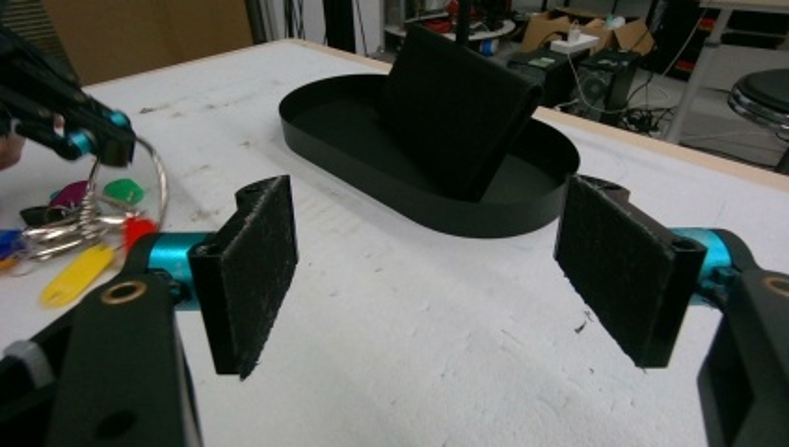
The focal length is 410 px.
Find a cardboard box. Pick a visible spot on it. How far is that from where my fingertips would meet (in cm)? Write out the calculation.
Where the fingertips would meet: pixel (426, 246), depth: about 11.2 cm
Cardboard box: pixel (628, 38), depth: about 214.4 cm
Ahead = object depth - fingertip depth = 214.4 - 11.2 = 203.2 cm
Right of the fingertips: about 124.0 cm
Down from the fingertips: about -99.2 cm
Total distance = sqrt(ahead^2 + right^2 + down^2) = sqrt(203.2^2 + 124.0^2 + (-99.2)^2) = 257.9 cm
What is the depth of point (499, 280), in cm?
24.8
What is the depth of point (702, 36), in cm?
210.6
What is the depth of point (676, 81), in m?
2.23
